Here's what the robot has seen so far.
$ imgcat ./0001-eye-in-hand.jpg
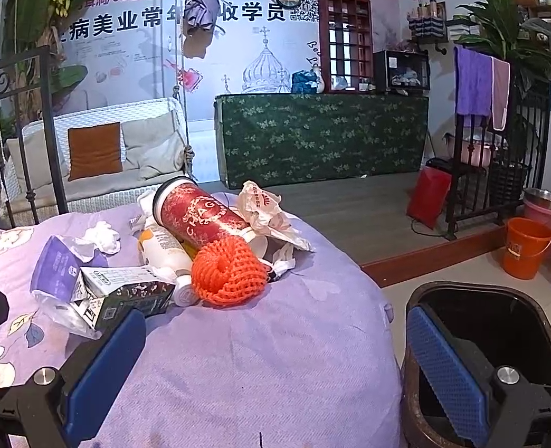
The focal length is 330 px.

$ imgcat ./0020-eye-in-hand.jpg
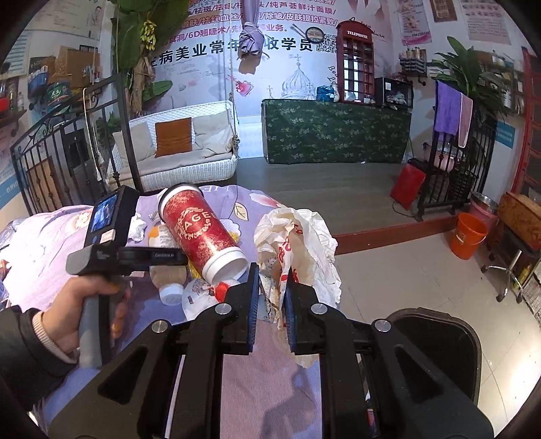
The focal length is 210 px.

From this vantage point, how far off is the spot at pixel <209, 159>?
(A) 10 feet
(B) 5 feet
(B)
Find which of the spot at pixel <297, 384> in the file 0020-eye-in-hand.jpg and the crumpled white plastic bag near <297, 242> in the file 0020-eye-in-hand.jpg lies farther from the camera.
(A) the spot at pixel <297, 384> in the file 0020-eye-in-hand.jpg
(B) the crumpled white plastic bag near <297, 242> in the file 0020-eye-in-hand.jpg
(A)
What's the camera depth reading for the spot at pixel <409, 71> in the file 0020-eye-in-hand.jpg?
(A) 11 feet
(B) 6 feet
(B)
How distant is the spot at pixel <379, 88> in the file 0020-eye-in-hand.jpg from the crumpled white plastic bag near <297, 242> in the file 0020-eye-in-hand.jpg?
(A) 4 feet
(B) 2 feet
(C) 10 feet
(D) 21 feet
(C)
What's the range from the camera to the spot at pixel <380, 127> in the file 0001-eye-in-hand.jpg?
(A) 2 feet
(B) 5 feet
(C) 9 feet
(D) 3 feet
(C)
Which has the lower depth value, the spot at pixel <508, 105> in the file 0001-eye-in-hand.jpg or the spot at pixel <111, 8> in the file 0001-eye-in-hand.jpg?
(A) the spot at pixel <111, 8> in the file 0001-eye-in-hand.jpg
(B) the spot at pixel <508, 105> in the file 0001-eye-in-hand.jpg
(B)
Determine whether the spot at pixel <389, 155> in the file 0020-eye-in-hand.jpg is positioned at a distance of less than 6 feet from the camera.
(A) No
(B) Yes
(A)
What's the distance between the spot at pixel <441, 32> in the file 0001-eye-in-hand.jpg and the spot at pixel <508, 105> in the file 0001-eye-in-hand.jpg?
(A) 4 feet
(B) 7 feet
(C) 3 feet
(A)
